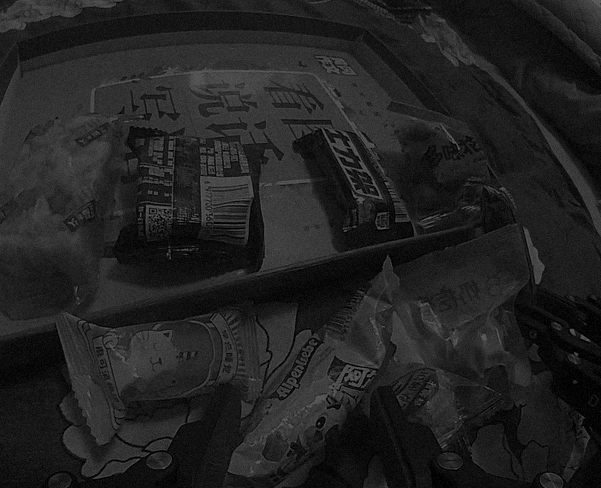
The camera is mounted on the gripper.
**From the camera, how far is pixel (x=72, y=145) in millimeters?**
123 mm

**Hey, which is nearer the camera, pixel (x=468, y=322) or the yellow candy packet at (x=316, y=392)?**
the yellow candy packet at (x=316, y=392)

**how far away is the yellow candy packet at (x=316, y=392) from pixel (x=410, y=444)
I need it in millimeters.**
44 mm

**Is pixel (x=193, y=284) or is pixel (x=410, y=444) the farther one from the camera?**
pixel (x=193, y=284)

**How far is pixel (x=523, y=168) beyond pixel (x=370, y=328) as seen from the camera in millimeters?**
194 mm

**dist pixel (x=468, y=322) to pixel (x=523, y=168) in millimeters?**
263 mm

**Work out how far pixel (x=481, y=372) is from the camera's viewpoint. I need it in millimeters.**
147 mm

